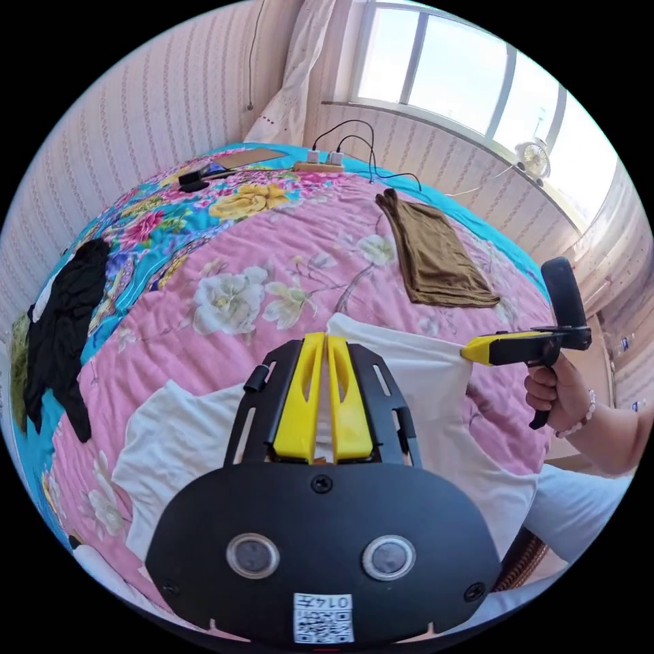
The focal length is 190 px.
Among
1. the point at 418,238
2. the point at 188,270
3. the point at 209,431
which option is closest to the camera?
the point at 209,431

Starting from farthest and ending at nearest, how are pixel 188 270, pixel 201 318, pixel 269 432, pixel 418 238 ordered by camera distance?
1. pixel 418 238
2. pixel 188 270
3. pixel 201 318
4. pixel 269 432

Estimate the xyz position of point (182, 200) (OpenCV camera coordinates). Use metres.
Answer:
(-0.435, -0.393, 0.382)

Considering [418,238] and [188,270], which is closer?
[188,270]

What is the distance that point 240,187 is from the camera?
42.6 centimetres

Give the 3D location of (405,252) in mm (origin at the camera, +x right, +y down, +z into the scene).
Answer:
(141, -151, 323)

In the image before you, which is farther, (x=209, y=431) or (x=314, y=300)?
(x=314, y=300)

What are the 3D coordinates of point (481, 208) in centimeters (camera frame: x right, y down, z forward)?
(93.4, -76.7, 80.0)

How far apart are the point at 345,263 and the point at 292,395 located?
254 mm

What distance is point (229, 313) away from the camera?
22.2 cm

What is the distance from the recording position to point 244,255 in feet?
0.899

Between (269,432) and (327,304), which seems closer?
(269,432)

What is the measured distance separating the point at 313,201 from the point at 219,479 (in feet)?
1.708

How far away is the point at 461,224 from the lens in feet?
1.519

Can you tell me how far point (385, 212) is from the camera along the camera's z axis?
1.258ft

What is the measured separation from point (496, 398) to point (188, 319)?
0.447m

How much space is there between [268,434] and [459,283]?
39.2 cm

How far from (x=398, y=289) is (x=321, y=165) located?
592 mm

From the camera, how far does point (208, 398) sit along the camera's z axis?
6.72 inches

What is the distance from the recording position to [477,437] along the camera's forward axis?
7.42 inches

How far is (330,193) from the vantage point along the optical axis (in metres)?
0.445

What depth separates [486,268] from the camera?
36.5 centimetres

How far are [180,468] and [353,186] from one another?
2.359 ft
